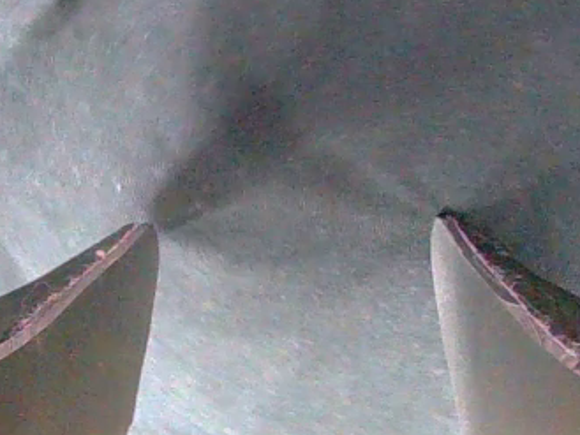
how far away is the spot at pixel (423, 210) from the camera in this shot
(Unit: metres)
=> Approx. 0.135 m
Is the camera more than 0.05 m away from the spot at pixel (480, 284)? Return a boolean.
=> True
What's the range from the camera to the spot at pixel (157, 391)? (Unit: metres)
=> Approx. 0.196 m
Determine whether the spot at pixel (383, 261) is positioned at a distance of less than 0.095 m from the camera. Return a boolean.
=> False
